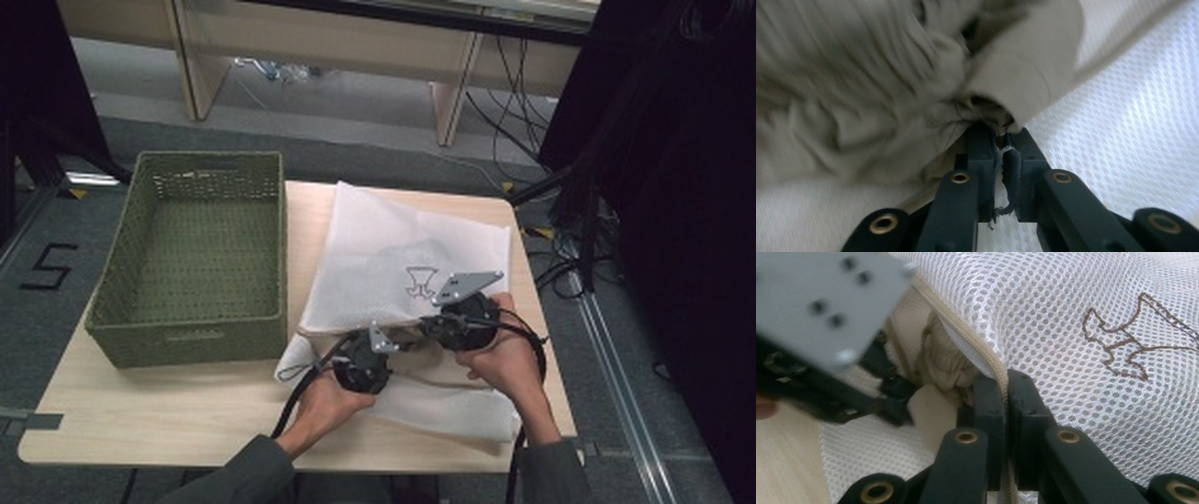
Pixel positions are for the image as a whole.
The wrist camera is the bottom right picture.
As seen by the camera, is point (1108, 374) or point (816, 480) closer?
point (1108, 374)

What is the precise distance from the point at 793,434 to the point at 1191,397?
26.0 centimetres

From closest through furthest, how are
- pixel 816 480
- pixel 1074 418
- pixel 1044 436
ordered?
pixel 1044 436 → pixel 1074 418 → pixel 816 480

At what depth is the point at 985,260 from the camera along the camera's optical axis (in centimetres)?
12.6

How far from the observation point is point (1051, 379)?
0.12 meters

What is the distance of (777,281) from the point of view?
90 millimetres

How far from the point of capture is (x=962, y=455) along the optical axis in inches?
2.46

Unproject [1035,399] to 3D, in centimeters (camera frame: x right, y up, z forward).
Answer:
(1.8, -0.6, 8.4)

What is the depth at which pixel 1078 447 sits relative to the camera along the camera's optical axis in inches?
2.58

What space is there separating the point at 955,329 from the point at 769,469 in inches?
7.49

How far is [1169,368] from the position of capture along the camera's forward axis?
146 millimetres

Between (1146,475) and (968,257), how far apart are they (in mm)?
136

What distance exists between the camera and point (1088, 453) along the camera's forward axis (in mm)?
63

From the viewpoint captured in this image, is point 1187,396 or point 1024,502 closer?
point 1024,502

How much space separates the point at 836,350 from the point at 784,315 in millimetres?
19

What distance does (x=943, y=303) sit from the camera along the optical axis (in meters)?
0.11

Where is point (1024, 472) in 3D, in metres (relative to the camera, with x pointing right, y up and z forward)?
(0.014, -0.027, 0.080)
